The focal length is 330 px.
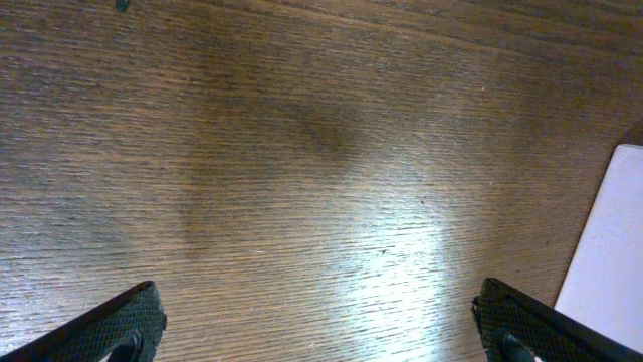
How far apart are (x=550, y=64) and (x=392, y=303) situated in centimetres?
12.0

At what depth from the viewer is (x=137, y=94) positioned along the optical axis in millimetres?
94

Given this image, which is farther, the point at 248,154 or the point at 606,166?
the point at 606,166

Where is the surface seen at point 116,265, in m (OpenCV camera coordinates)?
(-0.068, 0.028, 0.107)

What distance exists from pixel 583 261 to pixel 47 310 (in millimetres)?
229

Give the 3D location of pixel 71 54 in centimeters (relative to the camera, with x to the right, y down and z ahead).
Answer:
(-6.8, -3.4, 8.8)

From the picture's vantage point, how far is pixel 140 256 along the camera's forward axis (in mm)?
108

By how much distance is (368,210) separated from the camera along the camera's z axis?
0.13 metres

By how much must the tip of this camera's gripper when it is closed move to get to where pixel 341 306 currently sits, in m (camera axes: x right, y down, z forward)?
(0.009, 0.019, 0.042)

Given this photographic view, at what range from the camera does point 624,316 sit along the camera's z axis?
0.14 metres

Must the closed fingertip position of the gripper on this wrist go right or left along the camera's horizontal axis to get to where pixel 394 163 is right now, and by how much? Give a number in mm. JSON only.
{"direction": "right", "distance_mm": 28}

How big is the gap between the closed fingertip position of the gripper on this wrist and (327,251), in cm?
3.3

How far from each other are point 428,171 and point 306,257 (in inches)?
2.32

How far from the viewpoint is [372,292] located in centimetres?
14.0

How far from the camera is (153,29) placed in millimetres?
91

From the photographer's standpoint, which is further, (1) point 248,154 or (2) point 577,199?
(2) point 577,199

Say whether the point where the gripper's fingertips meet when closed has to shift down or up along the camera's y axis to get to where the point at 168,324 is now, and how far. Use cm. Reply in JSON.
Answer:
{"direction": "down", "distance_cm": 1.8}

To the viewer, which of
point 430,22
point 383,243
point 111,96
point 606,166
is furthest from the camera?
point 606,166

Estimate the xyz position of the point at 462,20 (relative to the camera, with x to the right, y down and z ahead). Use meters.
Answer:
(0.050, -0.058, 0.116)

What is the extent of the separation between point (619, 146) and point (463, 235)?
88 mm

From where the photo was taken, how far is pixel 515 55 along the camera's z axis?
0.13 metres

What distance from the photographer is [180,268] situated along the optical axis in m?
0.11

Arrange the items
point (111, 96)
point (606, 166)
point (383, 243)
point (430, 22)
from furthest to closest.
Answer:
point (606, 166) → point (383, 243) → point (430, 22) → point (111, 96)

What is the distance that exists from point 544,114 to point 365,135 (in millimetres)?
83

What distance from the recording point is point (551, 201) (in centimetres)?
15.5
